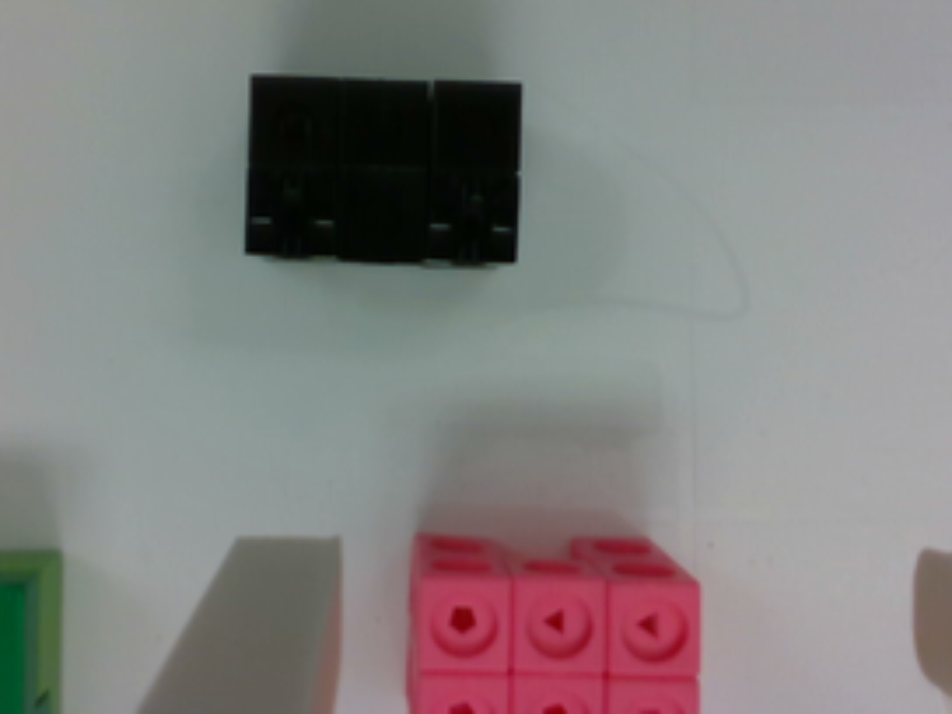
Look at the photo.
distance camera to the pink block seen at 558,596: 22.5 cm.
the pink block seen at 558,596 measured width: 1.8 cm.
